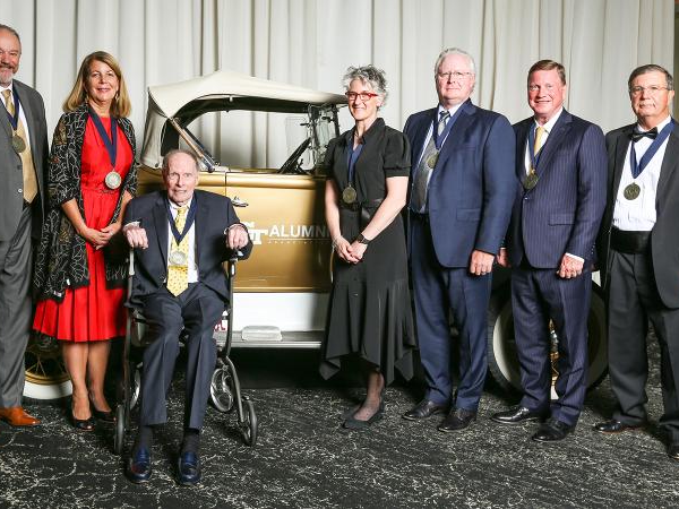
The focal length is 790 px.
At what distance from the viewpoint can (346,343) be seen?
3.62 meters

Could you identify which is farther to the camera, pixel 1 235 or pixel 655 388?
pixel 655 388

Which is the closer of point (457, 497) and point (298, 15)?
point (457, 497)

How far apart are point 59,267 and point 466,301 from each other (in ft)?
5.99

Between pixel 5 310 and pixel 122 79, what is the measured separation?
1.16m

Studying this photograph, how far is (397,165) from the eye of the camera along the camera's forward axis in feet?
11.5

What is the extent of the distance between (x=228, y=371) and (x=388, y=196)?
3.42 ft

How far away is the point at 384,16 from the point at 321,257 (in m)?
3.46

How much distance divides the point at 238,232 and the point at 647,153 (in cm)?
176

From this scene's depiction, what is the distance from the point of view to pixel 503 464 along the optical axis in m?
3.20

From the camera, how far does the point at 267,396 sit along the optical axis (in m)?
4.13

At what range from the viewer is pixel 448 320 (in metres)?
3.79

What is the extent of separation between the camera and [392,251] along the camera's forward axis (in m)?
3.57

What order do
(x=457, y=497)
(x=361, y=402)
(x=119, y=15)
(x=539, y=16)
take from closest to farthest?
(x=457, y=497), (x=361, y=402), (x=119, y=15), (x=539, y=16)

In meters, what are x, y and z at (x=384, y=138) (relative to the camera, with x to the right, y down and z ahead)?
(0.20, -0.52, 3.56)

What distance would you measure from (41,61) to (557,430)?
4549 mm

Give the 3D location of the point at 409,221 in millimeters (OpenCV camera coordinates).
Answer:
(327, -157, 3736)

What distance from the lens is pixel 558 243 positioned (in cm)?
351

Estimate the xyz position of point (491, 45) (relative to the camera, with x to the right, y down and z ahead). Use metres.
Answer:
(1.39, -1.91, 7.29)

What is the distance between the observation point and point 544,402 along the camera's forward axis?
12.4ft

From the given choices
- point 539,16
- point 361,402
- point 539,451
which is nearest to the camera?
point 539,451

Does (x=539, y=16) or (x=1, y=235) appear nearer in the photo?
(x=1, y=235)

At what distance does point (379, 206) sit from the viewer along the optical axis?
3.56 metres
